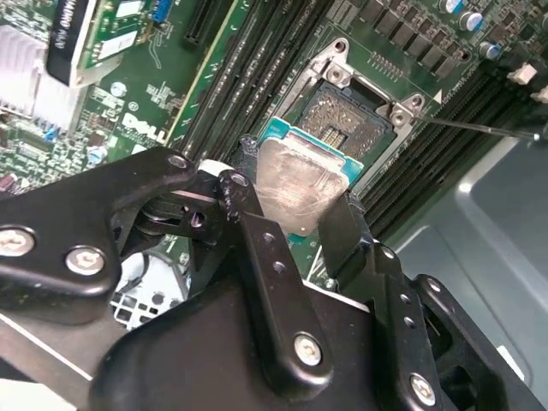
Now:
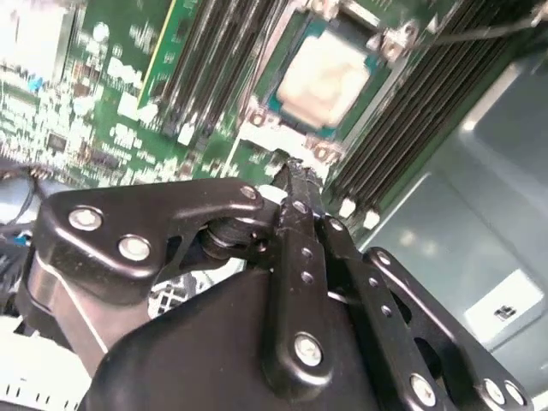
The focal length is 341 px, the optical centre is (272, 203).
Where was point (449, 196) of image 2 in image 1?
[445, 255]
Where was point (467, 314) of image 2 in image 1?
hidden
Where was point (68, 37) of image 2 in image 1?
[86, 92]
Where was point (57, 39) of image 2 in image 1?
[77, 95]
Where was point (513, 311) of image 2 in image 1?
hidden
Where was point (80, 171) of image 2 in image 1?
hidden
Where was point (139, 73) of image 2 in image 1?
[153, 127]
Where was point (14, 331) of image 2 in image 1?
hidden
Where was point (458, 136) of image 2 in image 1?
[455, 195]
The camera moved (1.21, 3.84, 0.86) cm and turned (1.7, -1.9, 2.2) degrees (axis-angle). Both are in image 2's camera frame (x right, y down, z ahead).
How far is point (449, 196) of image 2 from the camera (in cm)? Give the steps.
Match in image 1: (445, 255)
Lens distortion: small
Corrected for the turn = (445, 255) rotated by (-1.7, 1.9, -2.2) degrees = (462, 259)
Disparity in y = 259 − 196 = 63 px
Pixels from centre = 259 − 203 = 56 px
Depth = (focal length × move down − pixels from centre × move ahead) ÷ disparity = (341 × 3.84 − 56 × 0.86) ÷ 63 = (1309.44 − 48.16) ÷ 63 = 1261.28 ÷ 63 = 20.0 cm
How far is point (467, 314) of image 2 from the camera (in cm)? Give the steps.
Match in image 1: hidden, so can't triangulate
Depth ≈ 15.8 cm
